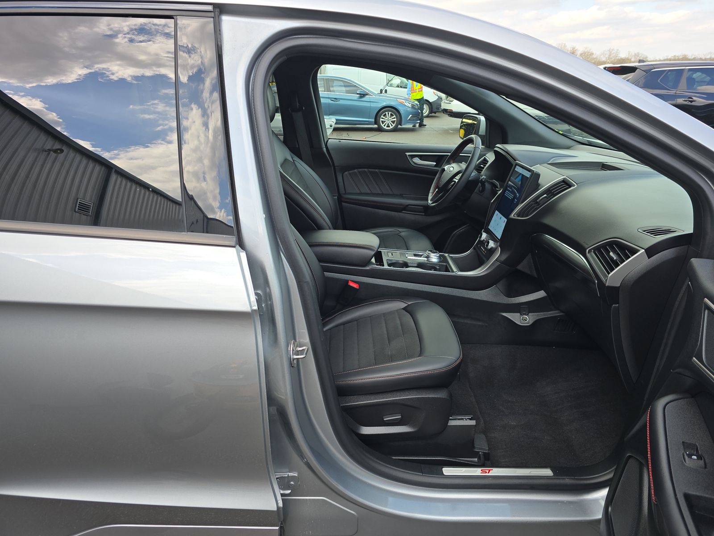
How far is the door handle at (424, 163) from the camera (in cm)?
244.6
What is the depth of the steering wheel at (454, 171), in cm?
215.5
